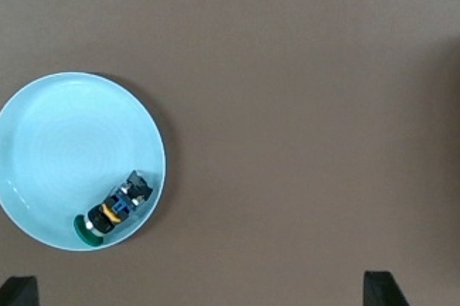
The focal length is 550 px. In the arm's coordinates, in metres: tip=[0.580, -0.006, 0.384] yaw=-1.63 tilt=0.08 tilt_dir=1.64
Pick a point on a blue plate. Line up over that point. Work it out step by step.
Blue plate: at (70, 136)
Going straight down, the gripper lands at: (259, 98)
Error right in the picture ≈ -0.198 m
Error up in the picture ≈ -0.038 m
Picture right, in the arm's axes = (cos(yaw), sin(yaw)) = (cos(-1.63), sin(-1.63)) = (-0.059, -0.998)
Picture up, in the arm's axes = (-sin(yaw), cos(yaw)) = (0.998, -0.059)
Move = error right * picture right + error up * picture up = -0.198 * (-0.059, -0.998) + (-0.038) * (0.998, -0.059) = (-0.026, 0.200) m
Goal = tip + move = (0.580, -0.006) + (-0.026, 0.200) = (0.554, 0.194) m
Length of the move = sqrt((-0.026)^2 + 0.200^2) = 0.202 m
Lined up already (within 0.02 m)? 0.202 >= 0.02, so no
